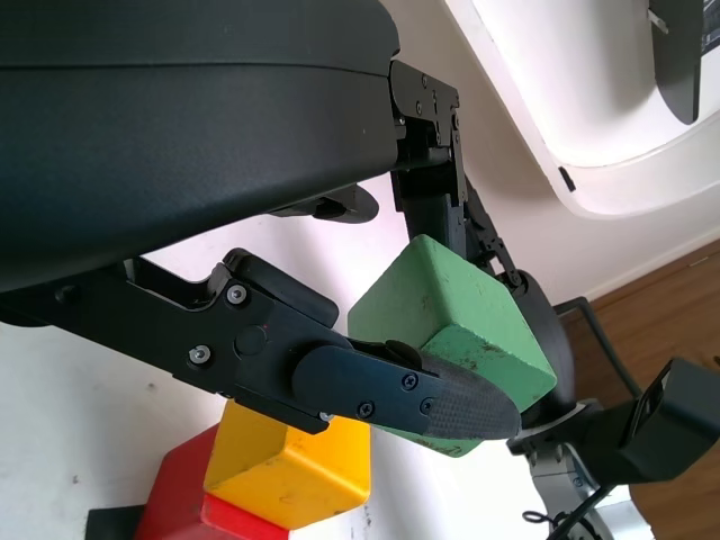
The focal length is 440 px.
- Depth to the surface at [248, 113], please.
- 6.0 cm
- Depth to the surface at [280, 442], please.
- 14.0 cm
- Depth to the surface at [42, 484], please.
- 16.1 cm
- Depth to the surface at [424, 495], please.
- 33.0 cm
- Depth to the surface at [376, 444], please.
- 31.8 cm
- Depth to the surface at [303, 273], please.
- 37.0 cm
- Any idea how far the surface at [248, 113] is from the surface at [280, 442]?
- 11.2 cm
